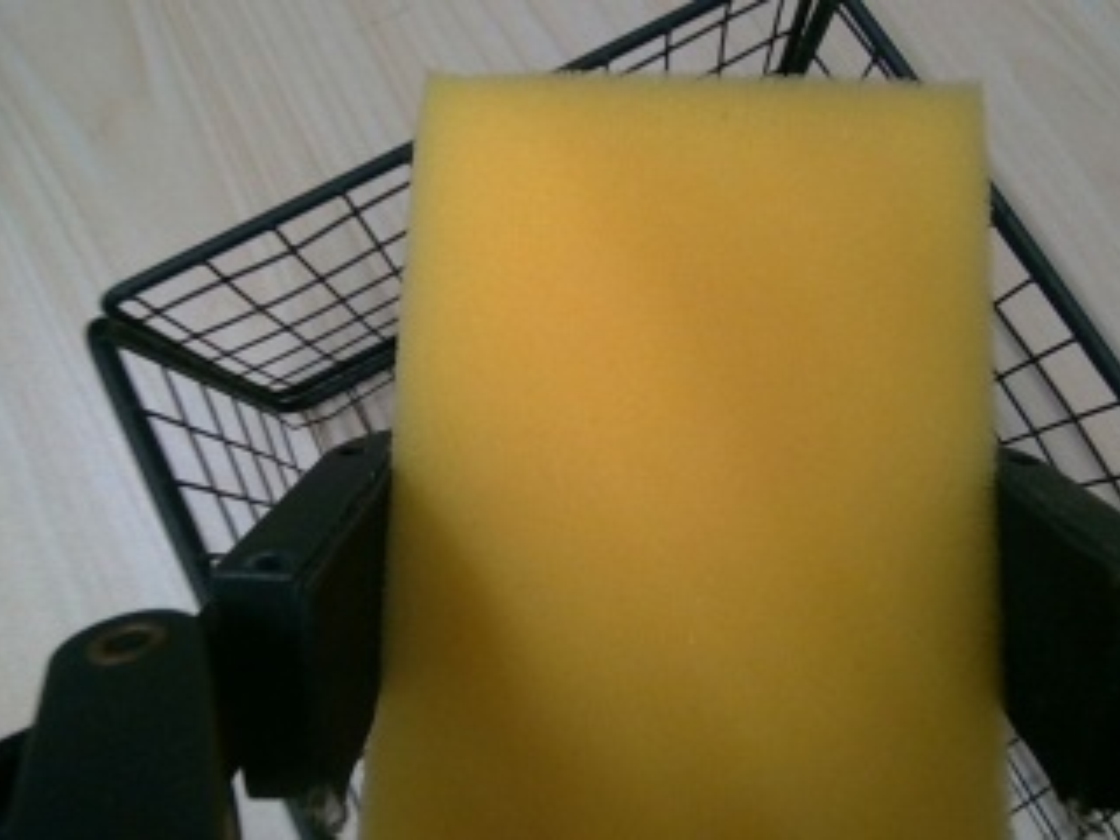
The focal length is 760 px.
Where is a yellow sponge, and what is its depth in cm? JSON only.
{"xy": [698, 474], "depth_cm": 8.1}
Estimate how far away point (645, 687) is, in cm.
7.9
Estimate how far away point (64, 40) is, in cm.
22.3
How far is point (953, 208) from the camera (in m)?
0.08
